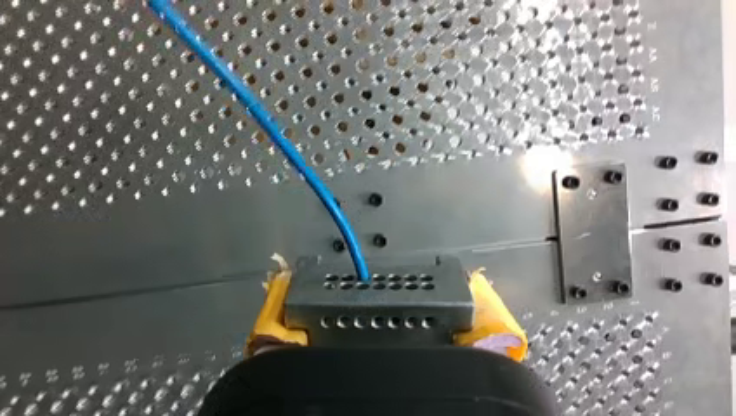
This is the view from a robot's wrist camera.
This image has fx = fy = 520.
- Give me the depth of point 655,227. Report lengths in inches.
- Approximately 15.1 in.
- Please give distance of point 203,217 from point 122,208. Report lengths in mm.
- Approximately 58 mm.
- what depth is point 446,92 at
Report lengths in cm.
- Approximately 36.9 cm.
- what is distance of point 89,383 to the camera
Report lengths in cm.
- Approximately 39.5 cm.
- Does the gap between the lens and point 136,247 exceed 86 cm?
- No.
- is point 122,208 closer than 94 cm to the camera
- Yes.
